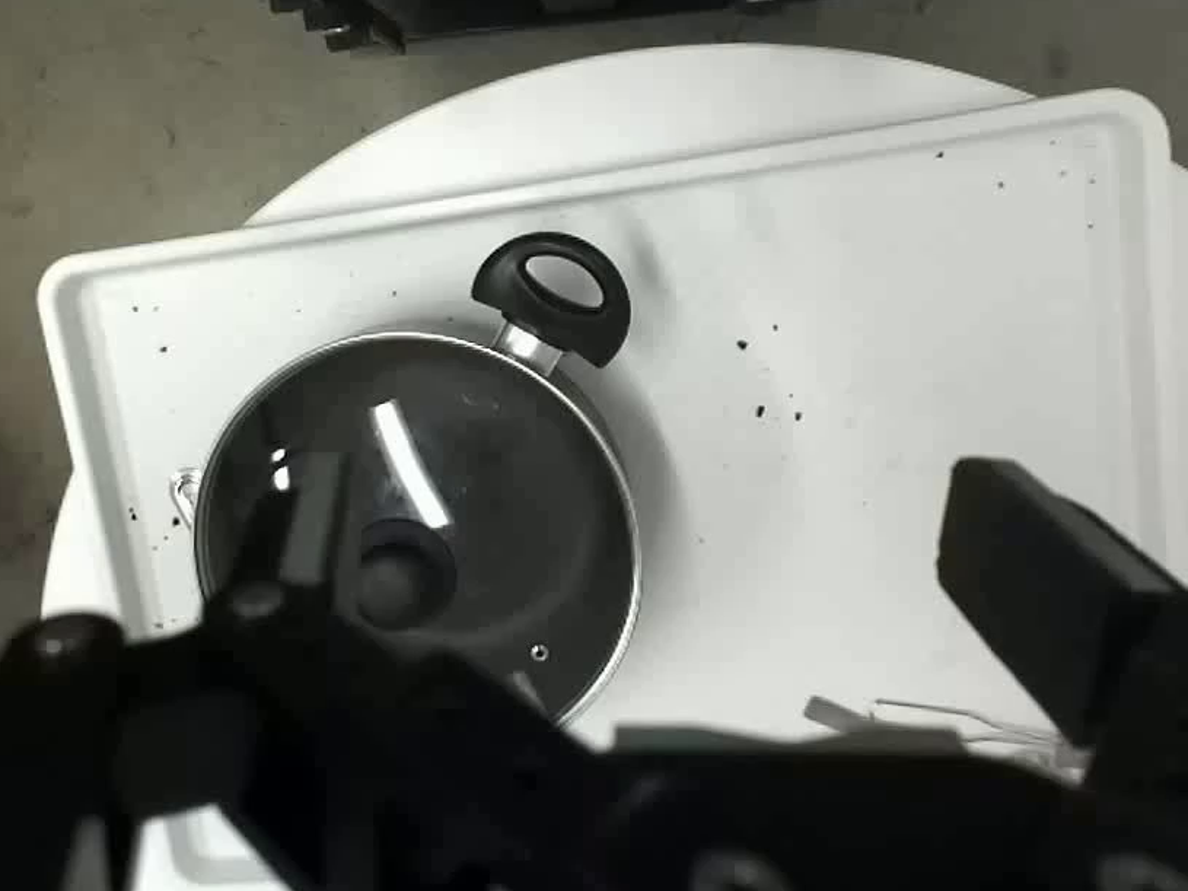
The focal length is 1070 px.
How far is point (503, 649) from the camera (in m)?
0.64
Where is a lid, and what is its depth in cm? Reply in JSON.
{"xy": [484, 572], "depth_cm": 65.3}
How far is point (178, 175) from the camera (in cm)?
152.3
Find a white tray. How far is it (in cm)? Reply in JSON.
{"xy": [945, 263], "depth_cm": 60.7}
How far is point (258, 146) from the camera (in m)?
1.49
